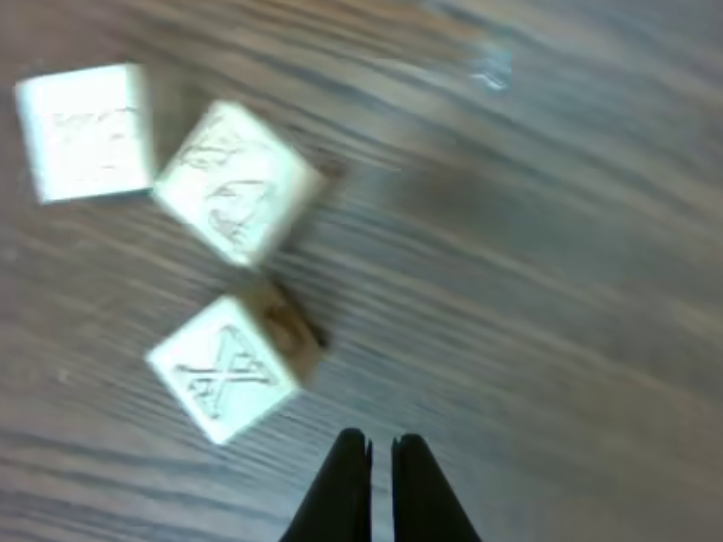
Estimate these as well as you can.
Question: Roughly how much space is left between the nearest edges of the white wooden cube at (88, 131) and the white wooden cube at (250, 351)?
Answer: 32mm

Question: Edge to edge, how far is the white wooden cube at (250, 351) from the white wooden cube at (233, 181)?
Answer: 8mm

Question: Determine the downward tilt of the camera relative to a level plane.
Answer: 77 degrees

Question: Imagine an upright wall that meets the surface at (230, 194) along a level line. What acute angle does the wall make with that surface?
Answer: 88 degrees

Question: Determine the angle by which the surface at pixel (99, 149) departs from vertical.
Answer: 89 degrees

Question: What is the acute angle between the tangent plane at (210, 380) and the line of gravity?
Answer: 89 degrees

